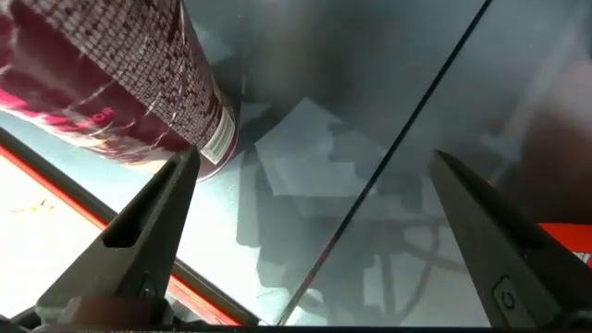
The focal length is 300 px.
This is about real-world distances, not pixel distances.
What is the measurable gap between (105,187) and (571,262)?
0.721 feet

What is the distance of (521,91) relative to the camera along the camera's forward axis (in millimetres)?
215

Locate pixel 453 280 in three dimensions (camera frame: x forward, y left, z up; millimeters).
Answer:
(186, -98, -73)

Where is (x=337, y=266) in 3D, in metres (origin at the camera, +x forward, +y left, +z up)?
(0.184, -0.025, -0.063)

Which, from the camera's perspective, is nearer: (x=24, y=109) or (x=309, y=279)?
(x=24, y=109)

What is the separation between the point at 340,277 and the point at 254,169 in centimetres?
8.5

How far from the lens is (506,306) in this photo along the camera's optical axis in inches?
3.11

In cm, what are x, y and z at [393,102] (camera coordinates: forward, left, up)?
(21.0, -6.8, 4.2)

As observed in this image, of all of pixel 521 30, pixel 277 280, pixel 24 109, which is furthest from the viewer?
pixel 521 30

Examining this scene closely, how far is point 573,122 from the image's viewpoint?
0.694 feet

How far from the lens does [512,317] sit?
7.7cm

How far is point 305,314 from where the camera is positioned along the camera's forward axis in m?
0.177

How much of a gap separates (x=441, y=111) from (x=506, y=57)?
67mm

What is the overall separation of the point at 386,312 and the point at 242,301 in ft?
0.280

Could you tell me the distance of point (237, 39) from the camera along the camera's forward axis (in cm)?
21.5

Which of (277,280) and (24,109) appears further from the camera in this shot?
(277,280)

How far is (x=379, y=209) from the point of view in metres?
0.193

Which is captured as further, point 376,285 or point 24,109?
point 376,285

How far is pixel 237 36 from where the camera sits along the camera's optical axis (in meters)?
0.215

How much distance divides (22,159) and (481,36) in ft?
1.069

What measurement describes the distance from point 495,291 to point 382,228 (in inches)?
4.25

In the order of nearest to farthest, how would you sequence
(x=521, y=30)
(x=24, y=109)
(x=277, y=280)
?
1. (x=24, y=109)
2. (x=277, y=280)
3. (x=521, y=30)

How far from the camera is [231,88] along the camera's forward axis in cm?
20.7
